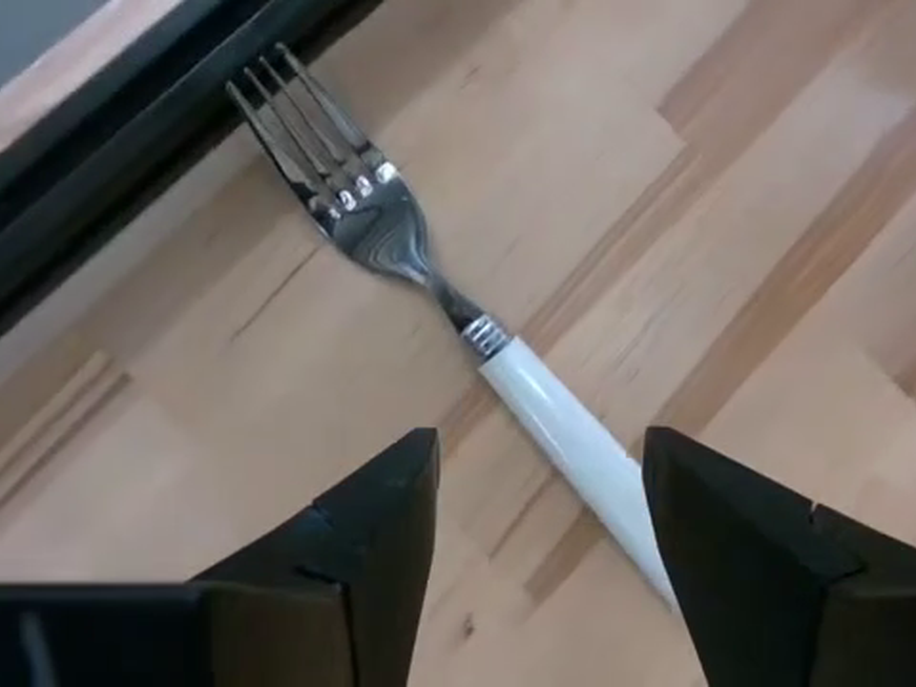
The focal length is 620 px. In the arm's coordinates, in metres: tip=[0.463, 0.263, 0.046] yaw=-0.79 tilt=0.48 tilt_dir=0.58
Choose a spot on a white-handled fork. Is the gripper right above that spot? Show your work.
White-handled fork: at (537, 411)
Going straight down, the gripper lands at: (516, 448)
Error right in the picture ≈ 0.005 m
Error up in the picture ≈ 0.009 m
Picture right, in the arm's axes = (cos(yaw), sin(yaw)) = (cos(-0.79), sin(-0.79)) = (0.704, -0.710)
Picture up, in the arm's axes = (-sin(yaw), cos(yaw)) = (0.710, 0.704)
Move = error right · picture right + error up · picture up = 0.005 · (0.704, -0.710) + 0.009 · (0.710, 0.704) = (0.010, 0.003) m
Target = tip + move = (0.463, 0.263) + (0.010, 0.003) = (0.473, 0.266) m
Length of the move = √(0.010² + 0.003²) = 0.010 m
Lined up (within 0.02 m)? 0.010 < 0.02, so yes
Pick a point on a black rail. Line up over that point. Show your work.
Black rail: at (88, 182)
Going straight down, the gripper lands at: (516, 448)
Error right in the picture ≈ -0.094 m
Error up in the picture ≈ 0.057 m
Picture right, in the arm's axes = (cos(yaw), sin(yaw)) = (cos(-0.79), sin(-0.79)) = (0.704, -0.710)
Picture up, in the arm's axes = (-sin(yaw), cos(yaw)) = (0.710, 0.704)
Move = error right · picture right + error up · picture up = -0.094 · (0.704, -0.710) + 0.057 · (0.710, 0.704) = (-0.026, 0.107) m
Target = tip + move = (0.463, 0.263) + (-0.026, 0.107) = (0.437, 0.370) m
Length of the move = √((-0.026)² + 0.107²) = 0.110 m
Lined up before moving (within 0.02 m)? 0.110 ≥ 0.02, so no
